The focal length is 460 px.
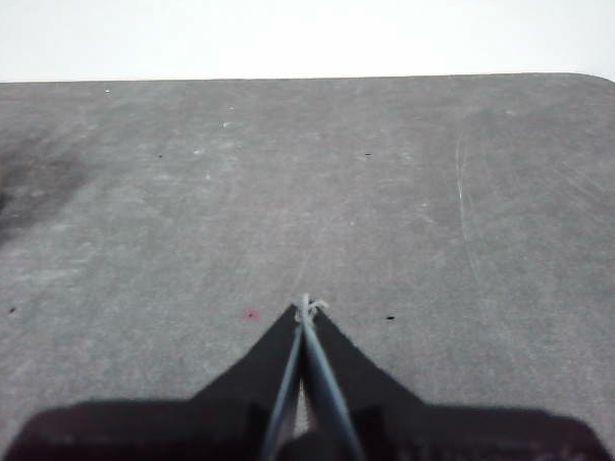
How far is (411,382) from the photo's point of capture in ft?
0.823

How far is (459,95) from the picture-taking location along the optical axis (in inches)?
25.00

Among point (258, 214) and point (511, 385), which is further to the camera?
point (258, 214)

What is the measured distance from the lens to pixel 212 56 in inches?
27.73

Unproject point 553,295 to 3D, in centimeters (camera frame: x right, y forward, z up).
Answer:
(16.1, 30.2, -4.2)

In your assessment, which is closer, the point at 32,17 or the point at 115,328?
the point at 115,328

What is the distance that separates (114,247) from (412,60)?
1.762ft

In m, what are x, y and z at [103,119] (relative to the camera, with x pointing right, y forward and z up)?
(-0.258, 0.584, 0.140)

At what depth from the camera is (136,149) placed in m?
0.510

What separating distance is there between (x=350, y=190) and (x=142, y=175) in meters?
0.206

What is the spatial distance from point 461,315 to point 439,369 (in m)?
0.047

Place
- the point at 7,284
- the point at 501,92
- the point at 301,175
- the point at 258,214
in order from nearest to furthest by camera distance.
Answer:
the point at 7,284, the point at 258,214, the point at 301,175, the point at 501,92

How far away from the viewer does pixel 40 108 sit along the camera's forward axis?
0.626 meters

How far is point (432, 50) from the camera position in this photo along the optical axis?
2.271 feet

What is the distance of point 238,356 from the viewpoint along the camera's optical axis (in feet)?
0.880

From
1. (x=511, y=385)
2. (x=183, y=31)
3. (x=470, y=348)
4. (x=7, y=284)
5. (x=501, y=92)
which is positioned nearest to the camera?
(x=511, y=385)

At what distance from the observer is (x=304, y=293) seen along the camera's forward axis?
0.311 meters

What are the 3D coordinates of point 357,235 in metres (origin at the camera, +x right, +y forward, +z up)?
(0.040, 0.366, -0.004)

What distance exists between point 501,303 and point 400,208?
4.99 inches

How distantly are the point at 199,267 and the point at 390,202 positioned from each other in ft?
0.573

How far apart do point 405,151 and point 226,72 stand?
14.28 inches

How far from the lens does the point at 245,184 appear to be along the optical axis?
43.9 cm

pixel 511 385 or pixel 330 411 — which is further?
pixel 511 385
